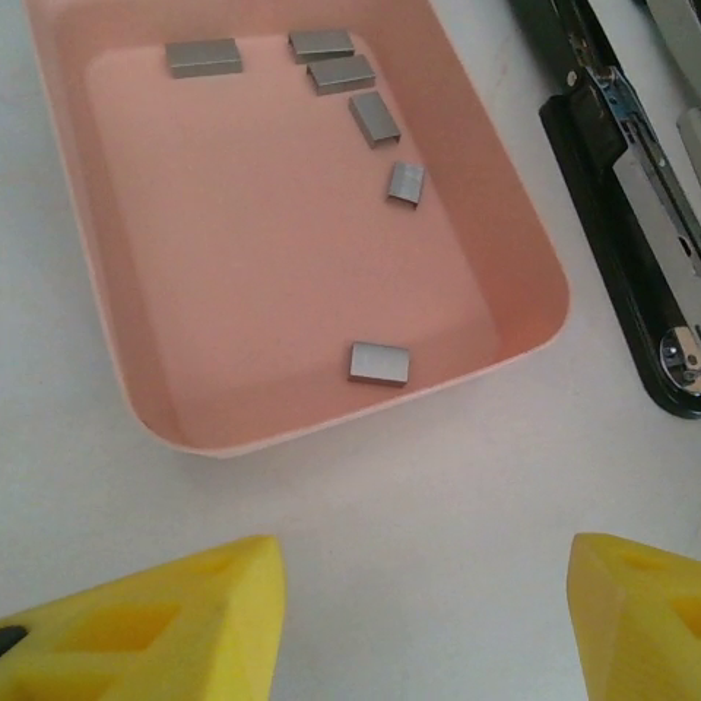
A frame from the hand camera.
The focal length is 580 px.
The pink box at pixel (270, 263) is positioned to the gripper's left.
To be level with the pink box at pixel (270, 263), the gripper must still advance 5.1 inches.
